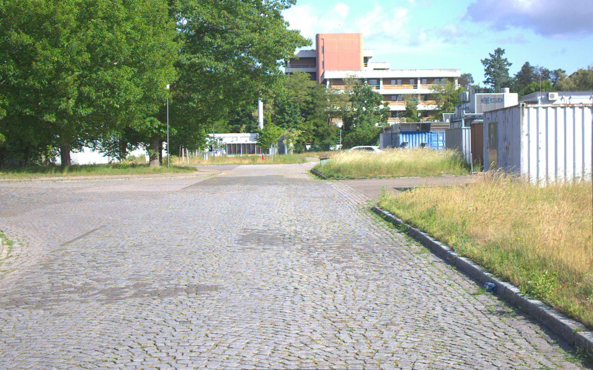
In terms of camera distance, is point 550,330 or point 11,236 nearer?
point 550,330

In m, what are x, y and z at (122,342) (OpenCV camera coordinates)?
(-1.35, 1.25, 8.28)

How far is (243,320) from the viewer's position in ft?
30.2

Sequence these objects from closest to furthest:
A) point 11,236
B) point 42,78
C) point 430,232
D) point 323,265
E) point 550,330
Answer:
point 550,330, point 323,265, point 430,232, point 11,236, point 42,78

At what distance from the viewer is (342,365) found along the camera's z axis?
762 cm

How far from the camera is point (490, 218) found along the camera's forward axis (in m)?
17.0

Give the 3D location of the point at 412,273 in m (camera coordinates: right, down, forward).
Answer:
(1.46, 1.13, 13.16)

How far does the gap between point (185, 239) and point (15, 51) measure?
37469 millimetres

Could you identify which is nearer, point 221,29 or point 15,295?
point 15,295

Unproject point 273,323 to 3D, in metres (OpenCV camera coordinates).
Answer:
(-0.18, 1.21, 9.03)

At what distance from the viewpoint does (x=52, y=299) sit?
10889mm

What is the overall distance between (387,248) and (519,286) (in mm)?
5253

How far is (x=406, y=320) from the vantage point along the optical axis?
9459 millimetres

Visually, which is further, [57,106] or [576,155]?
[57,106]

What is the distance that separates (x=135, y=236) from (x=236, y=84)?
47.7 metres

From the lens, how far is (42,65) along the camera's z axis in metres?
49.8

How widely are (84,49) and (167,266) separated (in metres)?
38.4

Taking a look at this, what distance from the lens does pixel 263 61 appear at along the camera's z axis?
67.6 meters

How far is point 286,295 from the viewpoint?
10.7 meters

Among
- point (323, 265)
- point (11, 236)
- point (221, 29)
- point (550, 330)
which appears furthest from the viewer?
point (221, 29)

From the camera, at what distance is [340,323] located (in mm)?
9208

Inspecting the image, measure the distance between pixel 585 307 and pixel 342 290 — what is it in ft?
10.0

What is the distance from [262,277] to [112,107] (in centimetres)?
4118
